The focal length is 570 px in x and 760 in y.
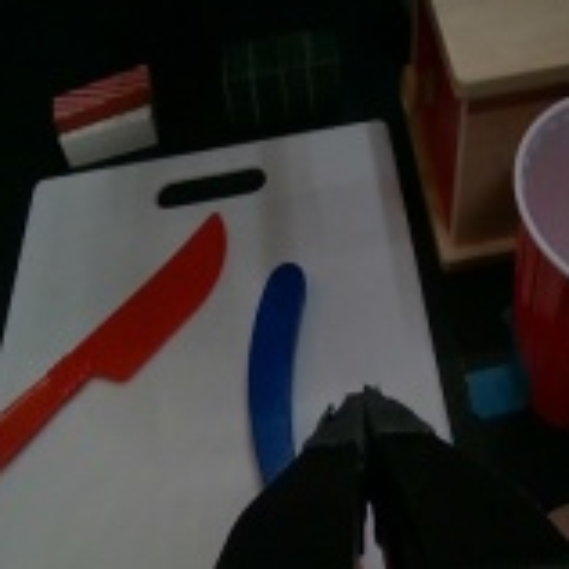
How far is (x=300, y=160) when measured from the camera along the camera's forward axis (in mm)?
432

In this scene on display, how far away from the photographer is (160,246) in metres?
0.407

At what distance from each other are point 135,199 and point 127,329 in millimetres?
93

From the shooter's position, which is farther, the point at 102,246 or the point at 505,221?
the point at 102,246

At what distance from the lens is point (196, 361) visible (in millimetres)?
354

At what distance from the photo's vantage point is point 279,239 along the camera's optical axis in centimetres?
39.5

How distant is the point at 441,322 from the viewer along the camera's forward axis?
13.67 inches

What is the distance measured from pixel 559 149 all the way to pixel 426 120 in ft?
0.422

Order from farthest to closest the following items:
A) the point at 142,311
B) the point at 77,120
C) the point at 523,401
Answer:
the point at 77,120
the point at 142,311
the point at 523,401

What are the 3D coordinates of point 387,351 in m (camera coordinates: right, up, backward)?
(0.062, -0.030, -0.338)

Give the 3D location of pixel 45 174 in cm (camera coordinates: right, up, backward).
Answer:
(-18.6, 6.3, -46.7)

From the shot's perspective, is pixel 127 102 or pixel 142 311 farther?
pixel 127 102

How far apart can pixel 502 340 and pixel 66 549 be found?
26.5 cm

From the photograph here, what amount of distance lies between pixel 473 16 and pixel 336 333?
0.155 m

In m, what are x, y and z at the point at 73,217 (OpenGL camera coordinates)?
(-0.153, 0.036, -0.433)

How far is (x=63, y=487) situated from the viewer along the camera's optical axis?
32.5 centimetres

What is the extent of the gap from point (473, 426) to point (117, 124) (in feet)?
1.027

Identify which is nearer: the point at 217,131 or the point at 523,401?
the point at 523,401

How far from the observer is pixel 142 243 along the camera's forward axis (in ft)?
1.351

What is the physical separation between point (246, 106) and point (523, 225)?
25.8 cm

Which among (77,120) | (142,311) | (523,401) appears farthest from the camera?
(77,120)

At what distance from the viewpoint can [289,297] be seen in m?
0.351

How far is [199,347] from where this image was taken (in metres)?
0.360
